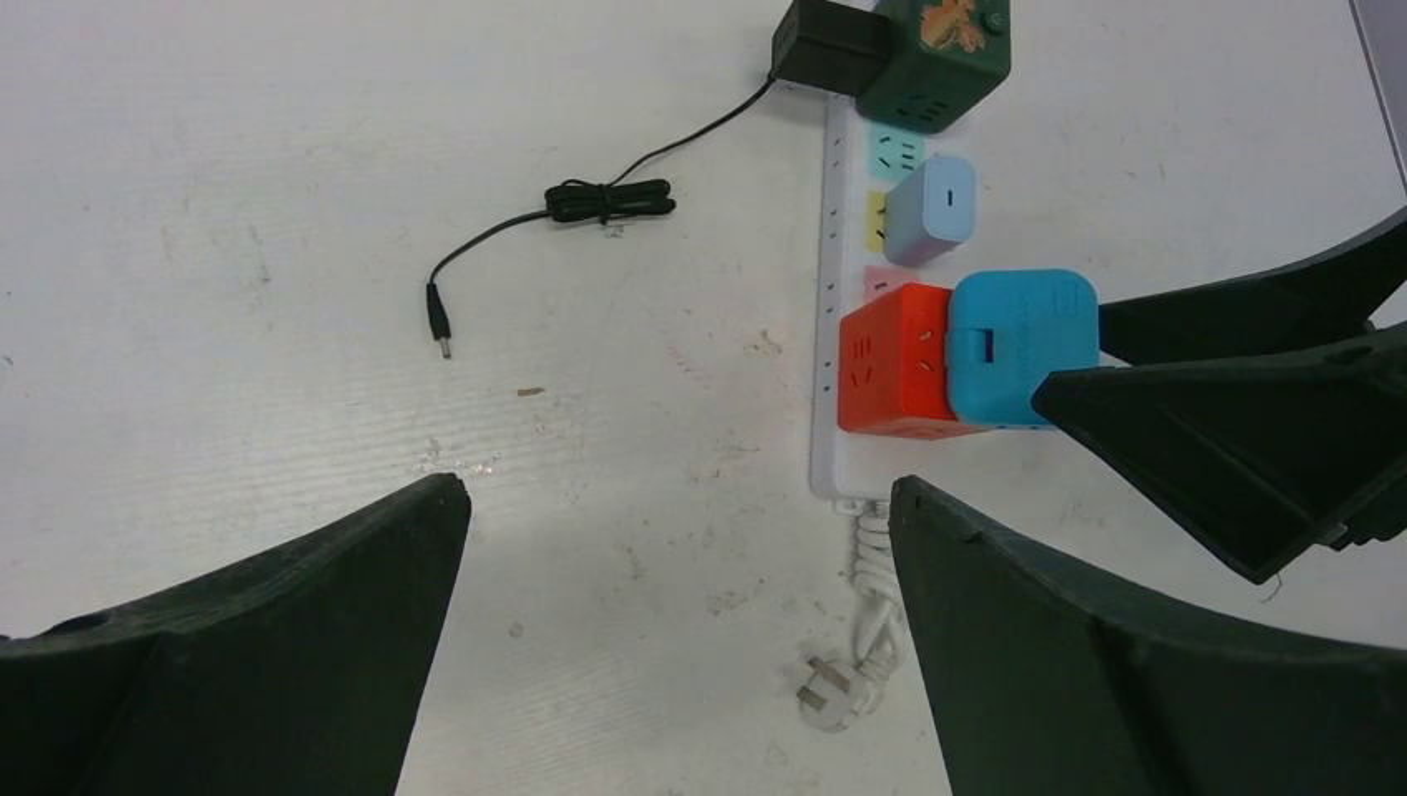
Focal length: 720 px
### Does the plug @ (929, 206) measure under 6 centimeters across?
yes

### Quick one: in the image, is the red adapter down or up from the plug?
down

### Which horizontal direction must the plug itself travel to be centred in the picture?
left

